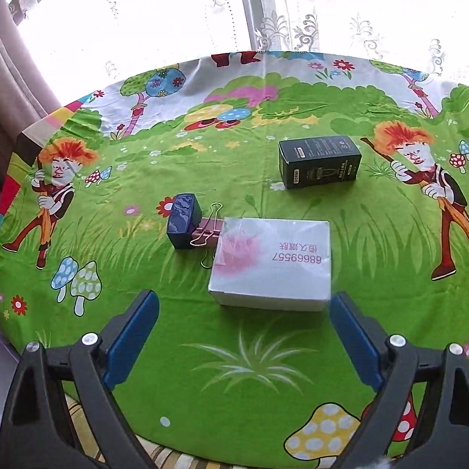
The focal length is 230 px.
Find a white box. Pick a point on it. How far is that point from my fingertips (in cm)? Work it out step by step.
Where the fingertips would meet: pixel (247, 290), depth ≈ 12.9 cm
White box: pixel (271, 264), depth ≈ 16.4 cm
Forward = object depth − fingertip depth = 16.4 − 12.9 = 3.5 cm
Right of the fingertips ≈ 1.8 cm
Down from the fingertips ≈ -0.9 cm
Distance = √(forward² + right² + down²) = √(3.5² + 1.8² + (-0.9)²) = 4.0 cm
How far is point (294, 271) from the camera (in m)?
0.158
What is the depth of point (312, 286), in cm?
15.0
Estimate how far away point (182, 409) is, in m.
0.140
